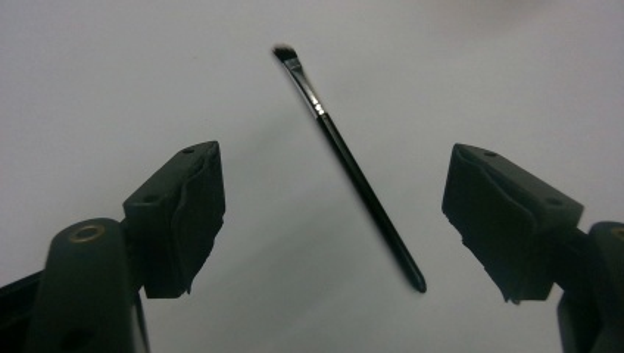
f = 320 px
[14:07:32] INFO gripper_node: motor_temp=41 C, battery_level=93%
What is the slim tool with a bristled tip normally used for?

Applying makeup or paint.

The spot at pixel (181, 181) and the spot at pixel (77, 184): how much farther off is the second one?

8 cm

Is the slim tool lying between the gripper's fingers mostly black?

Yes, mostly black.

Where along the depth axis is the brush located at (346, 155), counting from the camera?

17 cm

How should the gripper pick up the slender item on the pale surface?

Grip it gently around the middle of its handle and keep clear of the bristles.

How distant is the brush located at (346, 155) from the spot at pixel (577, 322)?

12 cm

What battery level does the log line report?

The log line reports a battery level of 93%.

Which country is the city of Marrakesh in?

Marrakesh is in Morocco.

